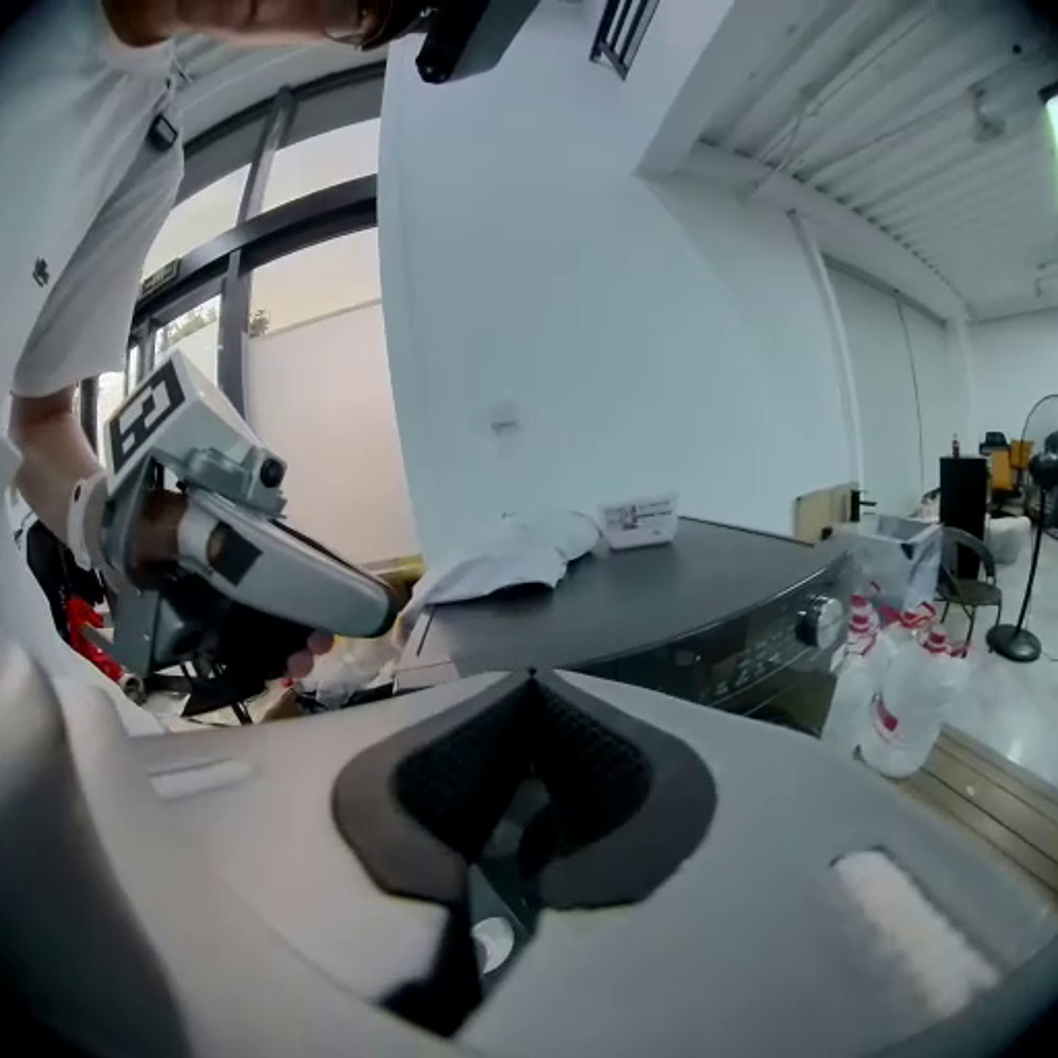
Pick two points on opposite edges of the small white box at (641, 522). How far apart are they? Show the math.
Physical size ~ 13.5 cm
Endpoints: (602, 529), (676, 517)
Size in pixels = sqrt((676 - 602)**2 + (529 - 517)**2) = 75 px
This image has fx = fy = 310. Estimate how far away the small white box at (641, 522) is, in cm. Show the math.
Depth = focal length * physical size / size in pixels = 310 * 13.5 / 75 = 55.8 cm
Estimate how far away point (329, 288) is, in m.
1.119
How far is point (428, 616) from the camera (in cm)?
40.5
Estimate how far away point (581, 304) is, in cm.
102.4
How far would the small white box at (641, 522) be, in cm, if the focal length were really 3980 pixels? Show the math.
Depth = focal length * physical size / size in pixels = 3980 * 13.5 / 75 = 716.4 cm
